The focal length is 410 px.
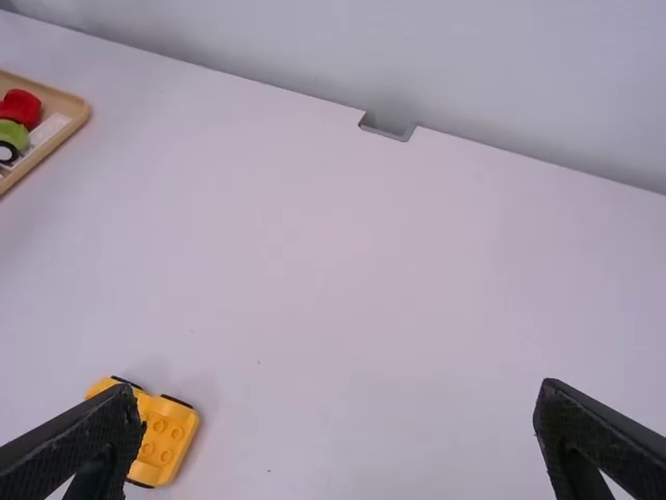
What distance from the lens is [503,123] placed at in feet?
1.50

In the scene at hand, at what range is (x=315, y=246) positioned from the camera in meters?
0.40

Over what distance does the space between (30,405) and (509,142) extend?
1.779 ft

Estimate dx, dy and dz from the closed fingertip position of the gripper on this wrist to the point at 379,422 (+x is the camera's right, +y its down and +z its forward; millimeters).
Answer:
(34, 94, 219)

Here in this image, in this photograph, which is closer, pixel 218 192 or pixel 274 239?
pixel 274 239

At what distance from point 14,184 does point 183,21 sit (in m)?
0.30

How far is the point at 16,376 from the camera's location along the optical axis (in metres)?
0.36

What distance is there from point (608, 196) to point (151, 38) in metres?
0.64

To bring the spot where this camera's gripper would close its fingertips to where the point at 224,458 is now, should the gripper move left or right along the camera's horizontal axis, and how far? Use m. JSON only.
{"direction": "left", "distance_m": 0.085}

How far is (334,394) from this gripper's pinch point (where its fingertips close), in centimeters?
24.5

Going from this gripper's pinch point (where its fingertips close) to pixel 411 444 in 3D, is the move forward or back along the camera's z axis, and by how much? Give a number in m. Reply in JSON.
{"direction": "forward", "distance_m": 0.210}

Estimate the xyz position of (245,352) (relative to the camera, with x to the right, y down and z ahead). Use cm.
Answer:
(-7.7, 8.4, 35.1)

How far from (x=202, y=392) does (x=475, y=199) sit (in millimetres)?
316

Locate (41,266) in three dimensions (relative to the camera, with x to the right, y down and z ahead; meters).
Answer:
(-0.301, 0.012, 0.415)

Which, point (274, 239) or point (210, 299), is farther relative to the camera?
point (274, 239)

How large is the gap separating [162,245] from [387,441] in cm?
28.5

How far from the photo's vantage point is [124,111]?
53.4 centimetres

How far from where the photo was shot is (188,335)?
1.191ft

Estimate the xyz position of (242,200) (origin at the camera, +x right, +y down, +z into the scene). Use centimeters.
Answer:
(-9.8, -5.8, 44.0)

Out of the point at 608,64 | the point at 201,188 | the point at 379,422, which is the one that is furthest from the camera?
the point at 201,188

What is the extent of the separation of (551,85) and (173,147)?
1.381 ft

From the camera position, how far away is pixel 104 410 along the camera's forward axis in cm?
8.2

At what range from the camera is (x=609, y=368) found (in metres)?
0.32

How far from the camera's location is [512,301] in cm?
35.7

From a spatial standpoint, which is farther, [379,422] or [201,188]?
[201,188]

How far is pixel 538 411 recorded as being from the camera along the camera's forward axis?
94 mm

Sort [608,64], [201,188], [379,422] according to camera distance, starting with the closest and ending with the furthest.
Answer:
[379,422], [608,64], [201,188]
